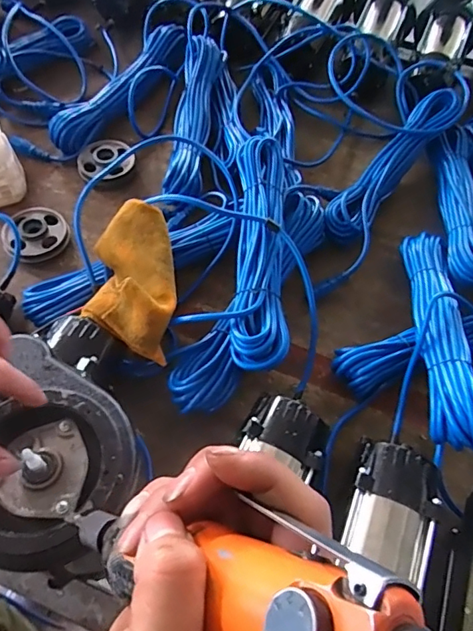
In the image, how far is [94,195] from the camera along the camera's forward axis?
783 mm

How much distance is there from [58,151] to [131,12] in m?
0.412

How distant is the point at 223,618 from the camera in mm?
155

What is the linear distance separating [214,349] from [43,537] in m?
0.336

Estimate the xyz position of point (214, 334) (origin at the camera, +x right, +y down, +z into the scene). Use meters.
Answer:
(-0.027, 0.024, 0.624)

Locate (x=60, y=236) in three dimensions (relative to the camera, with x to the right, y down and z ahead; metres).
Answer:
(-0.259, -0.116, 0.730)

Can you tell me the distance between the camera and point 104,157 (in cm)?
80.9

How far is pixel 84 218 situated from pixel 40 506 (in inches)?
20.69

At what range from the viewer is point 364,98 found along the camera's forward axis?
95.2 cm

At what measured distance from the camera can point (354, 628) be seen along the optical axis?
5.01 inches

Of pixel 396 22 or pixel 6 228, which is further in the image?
pixel 396 22

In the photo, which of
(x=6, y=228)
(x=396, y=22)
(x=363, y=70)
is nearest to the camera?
(x=6, y=228)

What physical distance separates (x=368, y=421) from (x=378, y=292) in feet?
0.702

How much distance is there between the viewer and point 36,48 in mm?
939

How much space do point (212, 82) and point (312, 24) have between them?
9.02 inches

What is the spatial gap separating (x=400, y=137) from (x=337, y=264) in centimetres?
27.1

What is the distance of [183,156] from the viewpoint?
0.761m

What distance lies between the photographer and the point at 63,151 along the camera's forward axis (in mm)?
835

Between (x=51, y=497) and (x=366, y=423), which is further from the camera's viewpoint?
(x=366, y=423)

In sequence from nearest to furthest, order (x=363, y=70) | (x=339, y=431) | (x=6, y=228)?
(x=339, y=431) → (x=6, y=228) → (x=363, y=70)

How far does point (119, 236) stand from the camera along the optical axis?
0.639m

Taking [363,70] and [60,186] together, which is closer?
[60,186]

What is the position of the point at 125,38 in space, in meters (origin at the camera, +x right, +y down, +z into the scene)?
(-0.233, -0.582, 1.047)
